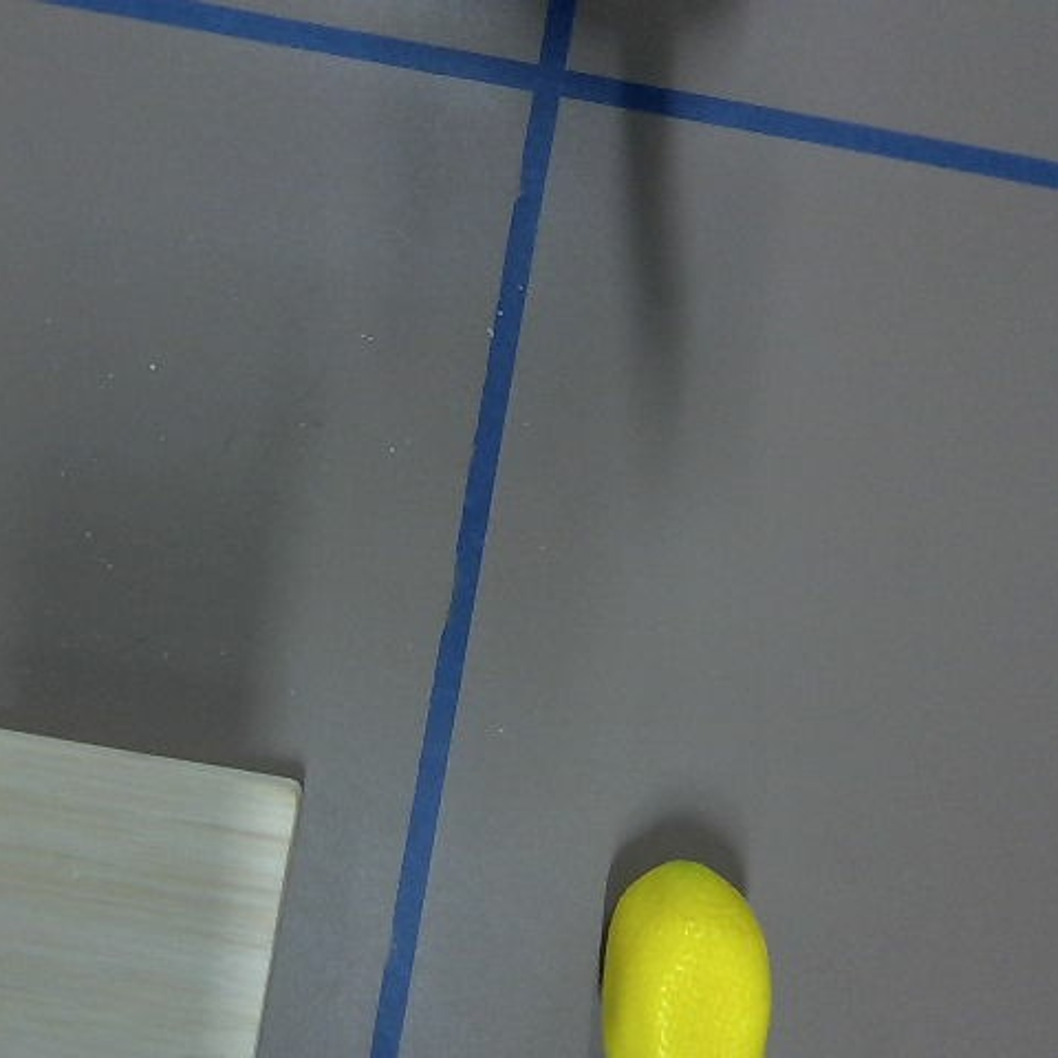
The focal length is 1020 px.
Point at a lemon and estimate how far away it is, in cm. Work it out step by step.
Pixel: (686, 992)
Opposite edges: (605, 959), (768, 959)
Apparent size = 768 - 605 = 163 px
True size ≈ 5.4 cm
Depth = focal length * true size / apparent size = 1020 * 5.4 / 163 = 33.8 cm
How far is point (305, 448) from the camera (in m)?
0.369
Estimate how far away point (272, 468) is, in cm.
36.9
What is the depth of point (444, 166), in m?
0.372
